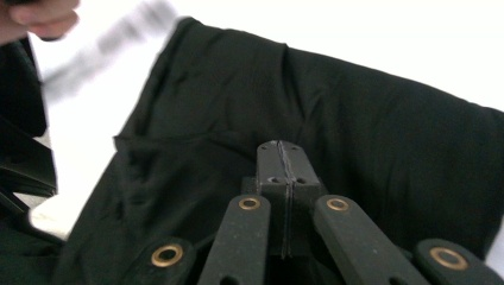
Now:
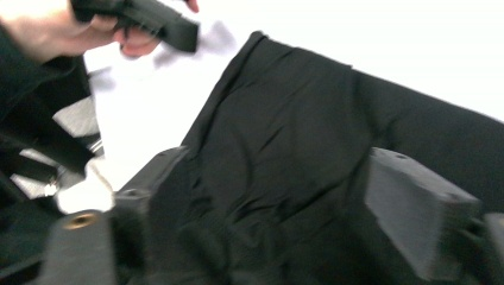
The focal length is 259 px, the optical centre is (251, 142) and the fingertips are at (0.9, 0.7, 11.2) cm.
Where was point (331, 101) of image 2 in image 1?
[261, 84]
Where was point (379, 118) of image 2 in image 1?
[309, 94]
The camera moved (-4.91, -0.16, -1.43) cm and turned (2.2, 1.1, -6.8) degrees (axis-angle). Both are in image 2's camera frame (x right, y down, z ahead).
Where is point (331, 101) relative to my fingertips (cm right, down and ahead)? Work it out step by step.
Match in image 1: (261, 84)
Lens distortion: small
Corrected for the turn = (261, 84) rotated by (-2.2, -1.1, 6.8) degrees = (262, 96)
Disparity in x = 262 − 331 = -69 px
Pixels from centre = 262 − 251 = 11 px
Depth = (focal length × move right − pixels from centre × move ahead) / disparity = (259 × (-4.91) − 11 × (-1.43)) / (-69) = (-1271.69 − (-15.73)) / (-69) = -1255.96 / (-69) = 18.2 cm
Right of the camera = (x − centre x) × depth / focal length = (331 − 251) × 18.2 / 259 = 5.6 cm
Down from the camera = (y − centre y) × depth / focal length = (101 − 142) × 18.2 / 259 = -2.9 cm
Offset = (right, down, depth) − fingertips = (5.6, -2.9, 18.2) − (0.9, 0.7, 11.2) = (4.7, -3.6, 7.0) cm
Between the fingers? no
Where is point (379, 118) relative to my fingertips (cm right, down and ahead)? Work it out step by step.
Match in image 1: (309, 94)
Lens distortion: small
Corrected for the turn = (309, 94) rotated by (-2.2, -1.1, 6.8) degrees = (308, 111)
Disparity in x = 308 − 379 = -71 px
Pixels from centre = 308 − 251 = 57 px
Depth = (focal length × move right − pixels from centre × move ahead) / disparity = (259 × (-4.91) − 57 × (-1.43)) / (-71) = (-1271.69 − (-81.51)) / (-71) = -1190.18 / (-71) = 16.8 cm
Right of the camera = (x − centre x) × depth / focal length = (379 − 251) × 16.8 / 259 = 8.3 cm
Down from the camera = (y − centre y) × depth / focal length = (118 − 142) × 16.8 / 259 = -1.6 cm
Offset = (right, down, depth) − fingertips = (8.3, -1.6, 16.8) − (0.9, 0.7, 11.2) = (7.4, -2.3, 5.6) cm
Between the fingers? no
